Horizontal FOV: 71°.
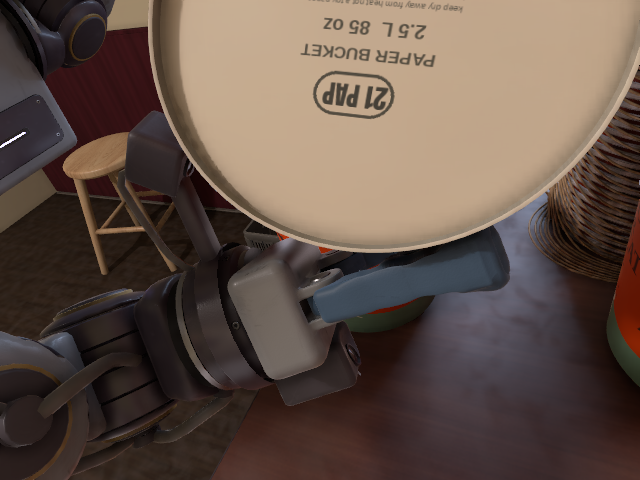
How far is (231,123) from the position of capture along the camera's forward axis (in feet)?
0.49

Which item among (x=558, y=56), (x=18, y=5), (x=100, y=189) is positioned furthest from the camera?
(x=100, y=189)

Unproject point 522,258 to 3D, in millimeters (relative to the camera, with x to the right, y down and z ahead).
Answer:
(210, 19, 468)

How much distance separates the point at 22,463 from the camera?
150 mm

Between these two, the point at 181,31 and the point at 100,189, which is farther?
the point at 100,189

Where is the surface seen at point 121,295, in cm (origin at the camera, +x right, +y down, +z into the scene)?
(-9.9, 2.8, 22.5)

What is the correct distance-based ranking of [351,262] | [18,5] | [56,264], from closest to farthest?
1. [351,262]
2. [18,5]
3. [56,264]

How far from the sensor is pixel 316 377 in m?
0.20

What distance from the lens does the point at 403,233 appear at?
0.484 ft

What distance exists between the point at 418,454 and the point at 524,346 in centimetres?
13.4

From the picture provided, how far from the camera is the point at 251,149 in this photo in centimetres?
15.0

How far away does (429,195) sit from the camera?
0.14 metres

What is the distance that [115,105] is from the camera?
1.84m

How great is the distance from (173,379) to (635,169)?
1.318 ft

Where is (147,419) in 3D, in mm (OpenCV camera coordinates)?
(-81, 84, 211)

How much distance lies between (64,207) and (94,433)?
8.050ft

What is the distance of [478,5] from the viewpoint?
12.2cm

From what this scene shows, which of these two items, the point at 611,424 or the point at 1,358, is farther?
the point at 611,424

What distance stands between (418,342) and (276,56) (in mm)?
329

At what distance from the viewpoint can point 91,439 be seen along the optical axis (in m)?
0.19

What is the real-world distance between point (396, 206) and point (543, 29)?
63 mm

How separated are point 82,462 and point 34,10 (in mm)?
480
